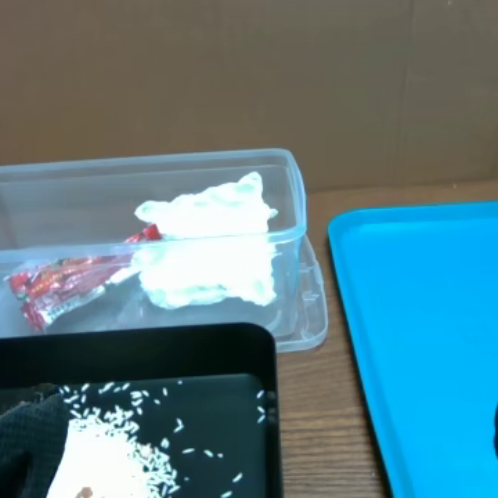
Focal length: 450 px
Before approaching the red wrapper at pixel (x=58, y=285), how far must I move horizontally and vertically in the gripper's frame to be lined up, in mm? left 153, down 84
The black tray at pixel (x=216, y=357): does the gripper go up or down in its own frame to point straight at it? down
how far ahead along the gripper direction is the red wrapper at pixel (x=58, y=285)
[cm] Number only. 19.3
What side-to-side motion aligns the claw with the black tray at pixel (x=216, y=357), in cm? left 4.8
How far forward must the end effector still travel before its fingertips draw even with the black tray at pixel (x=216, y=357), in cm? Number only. 18.3
